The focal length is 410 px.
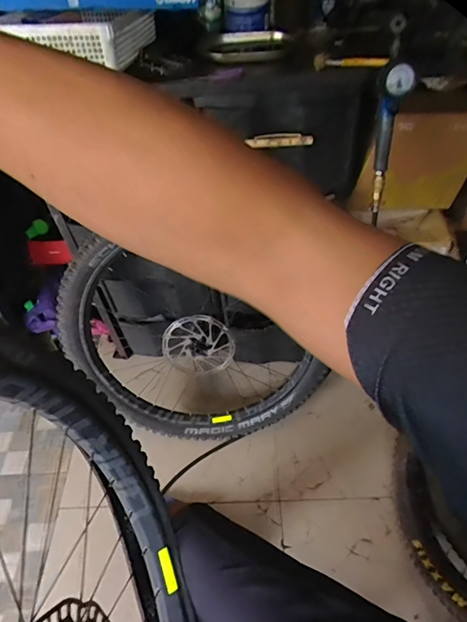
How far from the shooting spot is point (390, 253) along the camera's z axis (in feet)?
0.65

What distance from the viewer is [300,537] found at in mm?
1018

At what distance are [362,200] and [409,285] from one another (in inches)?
33.36

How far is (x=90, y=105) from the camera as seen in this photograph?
7.00 inches

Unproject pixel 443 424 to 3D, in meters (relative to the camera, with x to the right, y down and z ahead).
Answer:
(0.095, 0.051, 0.186)

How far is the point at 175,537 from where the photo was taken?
577mm

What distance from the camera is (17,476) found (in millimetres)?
1176

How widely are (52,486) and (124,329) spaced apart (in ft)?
1.62

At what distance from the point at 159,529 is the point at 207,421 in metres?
0.60

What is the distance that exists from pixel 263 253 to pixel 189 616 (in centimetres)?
56.0

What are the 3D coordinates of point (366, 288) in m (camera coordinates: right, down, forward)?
(0.060, -0.010, 0.186)

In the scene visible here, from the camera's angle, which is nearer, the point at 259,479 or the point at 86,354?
the point at 86,354

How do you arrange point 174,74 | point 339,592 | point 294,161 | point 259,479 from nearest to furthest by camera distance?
1. point 339,592
2. point 174,74
3. point 294,161
4. point 259,479

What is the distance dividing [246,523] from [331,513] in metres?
0.22

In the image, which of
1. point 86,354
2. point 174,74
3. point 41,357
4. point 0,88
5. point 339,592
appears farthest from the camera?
point 86,354

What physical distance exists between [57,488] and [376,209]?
1.10 meters

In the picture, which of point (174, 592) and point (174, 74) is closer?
point (174, 592)

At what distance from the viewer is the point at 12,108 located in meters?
0.18

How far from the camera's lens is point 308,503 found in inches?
41.89

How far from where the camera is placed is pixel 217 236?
20.4 centimetres

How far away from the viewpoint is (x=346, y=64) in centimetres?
75.2

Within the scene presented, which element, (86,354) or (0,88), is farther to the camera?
(86,354)

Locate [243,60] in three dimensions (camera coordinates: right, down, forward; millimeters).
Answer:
(21, -509, 839)
